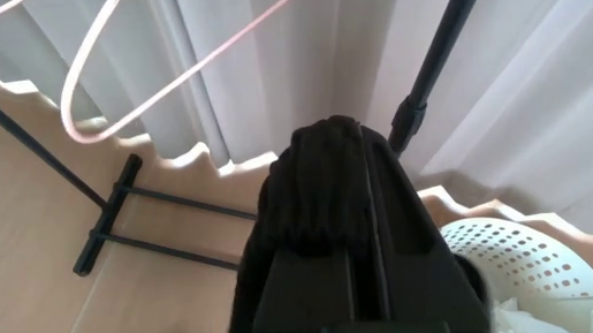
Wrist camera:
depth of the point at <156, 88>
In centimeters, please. Estimated at 102 centimeters.
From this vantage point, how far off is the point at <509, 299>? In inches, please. It's 43 inches away.
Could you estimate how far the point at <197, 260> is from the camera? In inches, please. 47 inches.
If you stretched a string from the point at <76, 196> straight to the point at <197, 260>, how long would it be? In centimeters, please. The distance is about 48 centimeters.
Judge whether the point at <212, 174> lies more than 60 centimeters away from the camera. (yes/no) yes
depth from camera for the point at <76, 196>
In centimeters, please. It's about 129 centimeters away.
